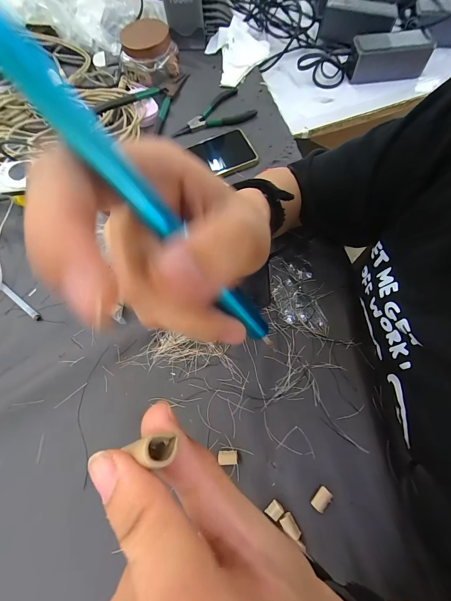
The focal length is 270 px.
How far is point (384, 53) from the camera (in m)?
0.46
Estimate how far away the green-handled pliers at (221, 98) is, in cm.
46.7
